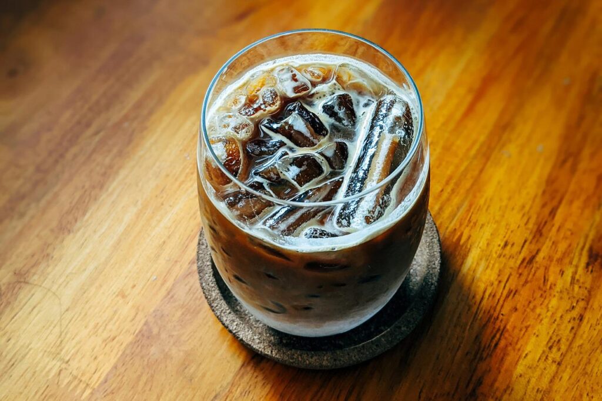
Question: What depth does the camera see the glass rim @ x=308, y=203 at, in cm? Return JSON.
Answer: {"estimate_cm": 32.2}

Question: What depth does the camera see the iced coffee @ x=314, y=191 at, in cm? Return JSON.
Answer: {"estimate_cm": 34.3}

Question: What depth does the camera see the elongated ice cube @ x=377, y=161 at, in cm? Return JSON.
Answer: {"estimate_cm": 34.6}

